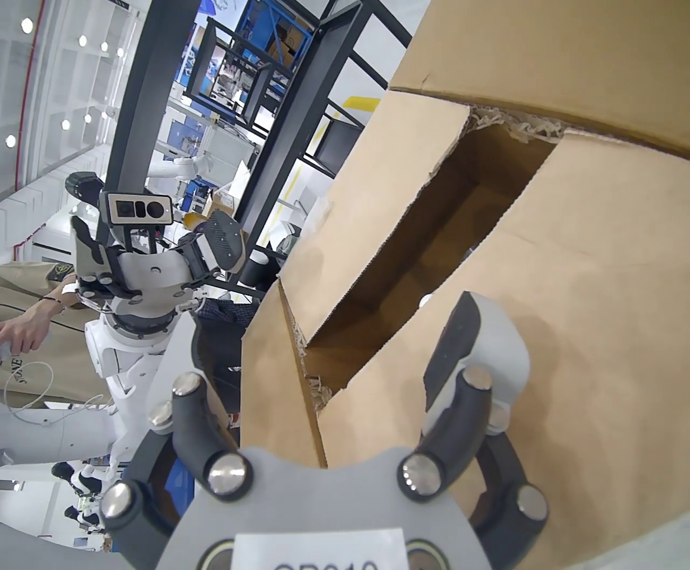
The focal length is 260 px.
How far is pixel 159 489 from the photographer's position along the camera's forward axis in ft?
0.228

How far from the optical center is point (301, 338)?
25.9 cm

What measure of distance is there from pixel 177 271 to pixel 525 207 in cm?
27.6

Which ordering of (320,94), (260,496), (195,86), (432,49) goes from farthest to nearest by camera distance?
(195,86) > (320,94) > (432,49) > (260,496)

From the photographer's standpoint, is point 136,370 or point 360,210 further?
point 136,370

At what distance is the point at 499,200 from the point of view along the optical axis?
0.283 metres

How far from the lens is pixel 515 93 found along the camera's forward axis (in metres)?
0.129

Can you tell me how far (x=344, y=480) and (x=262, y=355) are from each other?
0.260 m

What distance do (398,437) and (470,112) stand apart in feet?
0.661

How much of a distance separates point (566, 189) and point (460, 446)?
118 mm

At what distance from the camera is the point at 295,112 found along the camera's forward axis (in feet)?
2.332

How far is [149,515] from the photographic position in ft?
0.200

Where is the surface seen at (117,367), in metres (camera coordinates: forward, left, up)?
(0.314, 0.270, -0.104)

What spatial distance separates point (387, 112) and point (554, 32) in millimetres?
135

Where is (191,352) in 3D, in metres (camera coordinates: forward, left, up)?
(0.089, 0.050, -0.024)

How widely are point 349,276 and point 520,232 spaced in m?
0.130

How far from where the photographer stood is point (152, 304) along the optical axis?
9.62 inches

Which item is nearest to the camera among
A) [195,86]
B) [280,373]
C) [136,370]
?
[280,373]

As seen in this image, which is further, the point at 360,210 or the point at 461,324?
the point at 360,210

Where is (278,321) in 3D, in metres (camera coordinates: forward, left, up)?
(0.292, 0.065, -0.044)

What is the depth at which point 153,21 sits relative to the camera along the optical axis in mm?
434

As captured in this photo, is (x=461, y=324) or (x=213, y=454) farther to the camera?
(x=461, y=324)

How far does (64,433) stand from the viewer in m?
0.401
